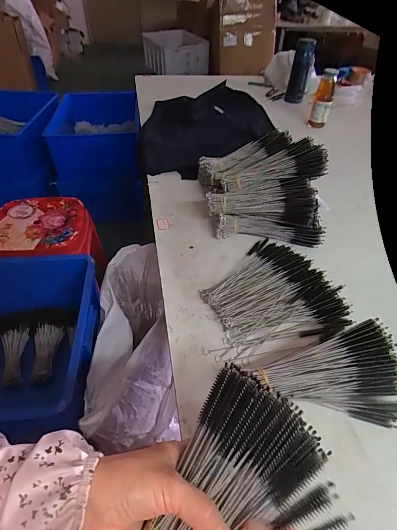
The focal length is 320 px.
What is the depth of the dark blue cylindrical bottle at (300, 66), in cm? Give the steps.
Opposite edges: (308, 38), (293, 103)
True size ≈ 24.1 cm
Apparent size = √((308 - 293)² + (103 - 38)²) = 67 px
Depth = focal length × true size / apparent size = 320 × 24.1 / 67 = 115.1 cm
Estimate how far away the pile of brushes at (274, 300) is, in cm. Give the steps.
Opposite edges: (203, 351), (349, 311)
True size ≈ 24.8 cm
Apparent size = √((349 - 203)² + (351 - 311)²) = 151 px
Depth = focal length × true size / apparent size = 320 × 24.8 / 151 = 52.6 cm
